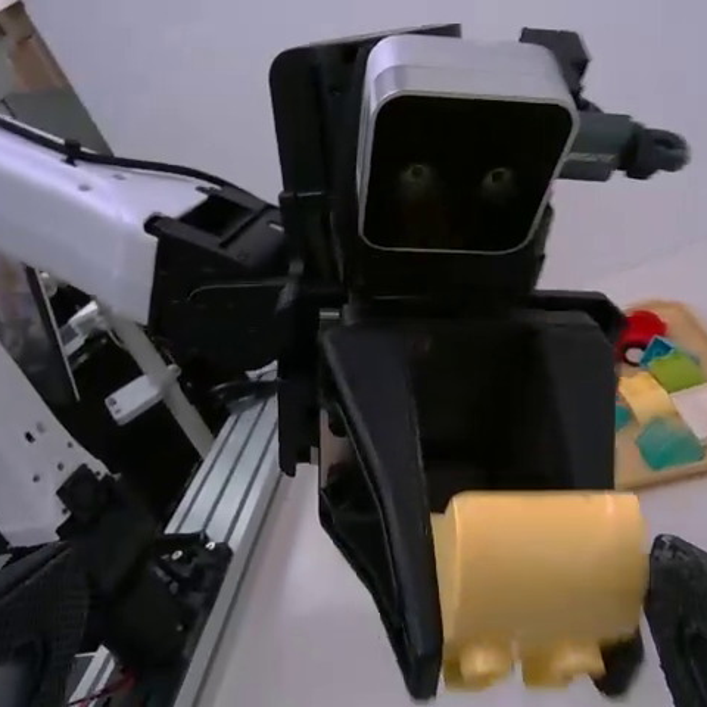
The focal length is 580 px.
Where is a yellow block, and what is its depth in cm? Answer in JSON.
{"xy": [541, 582], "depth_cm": 9.0}
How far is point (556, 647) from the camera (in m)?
0.094
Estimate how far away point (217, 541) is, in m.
0.592
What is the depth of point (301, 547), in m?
0.574
